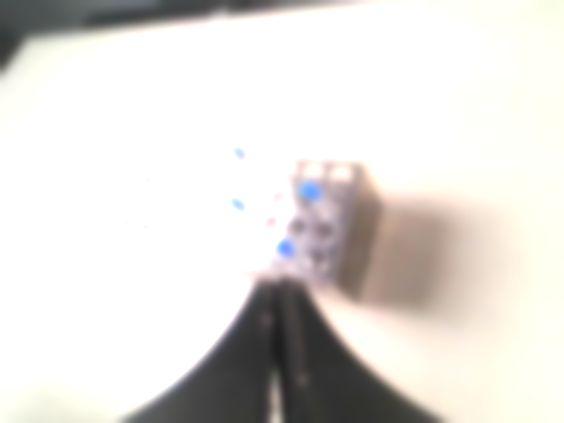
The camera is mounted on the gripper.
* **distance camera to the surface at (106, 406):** 46cm
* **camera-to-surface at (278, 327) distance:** 9cm
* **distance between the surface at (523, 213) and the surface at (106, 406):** 45cm
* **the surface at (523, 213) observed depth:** 38cm
